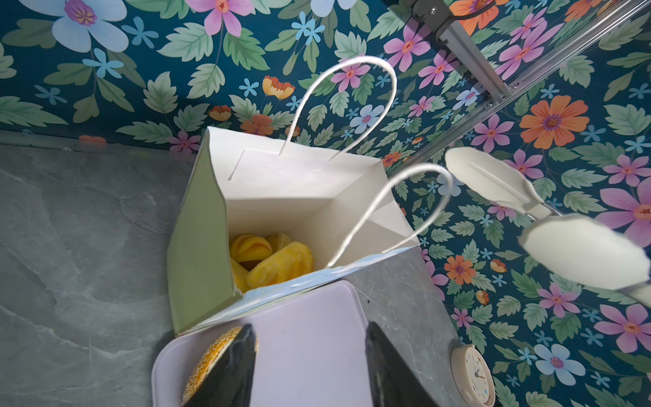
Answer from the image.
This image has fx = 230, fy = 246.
At what distance from the camera does the paper bag near [299, 177] appear?
10.2 in.
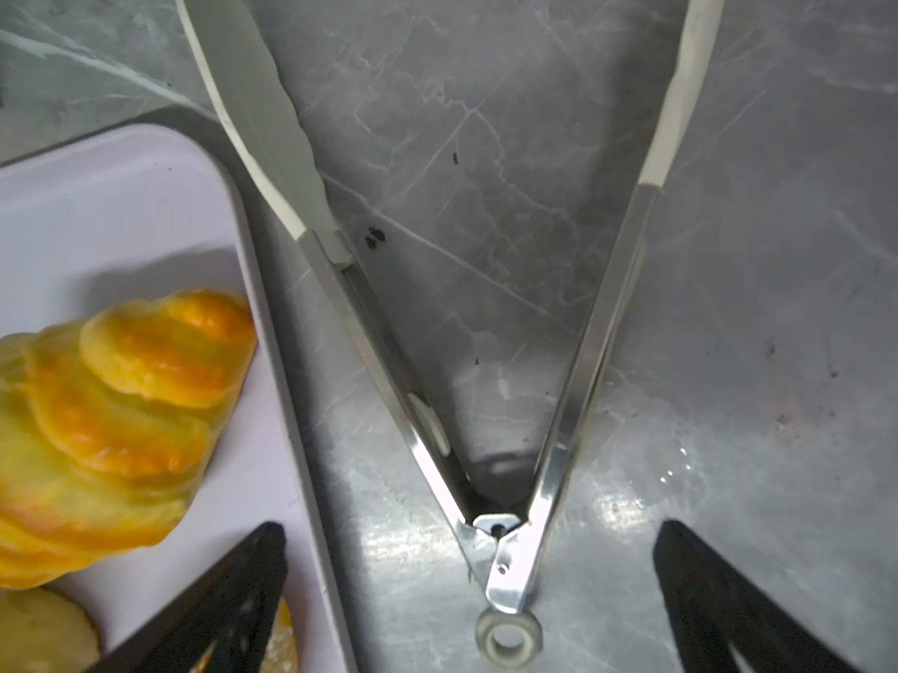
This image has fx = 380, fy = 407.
At what distance from the camera does the croissant near [79, 419] appear?
4.4 in.
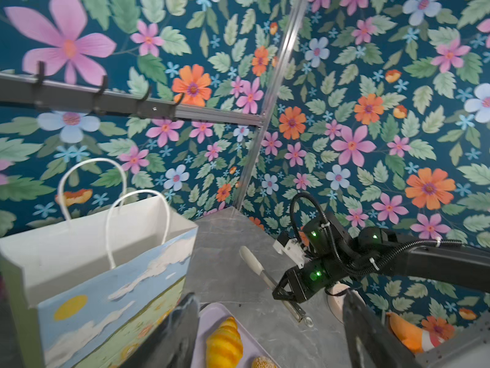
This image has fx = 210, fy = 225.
At what distance from the camera does the paper bag near [101, 287] appear?
10.2 in.
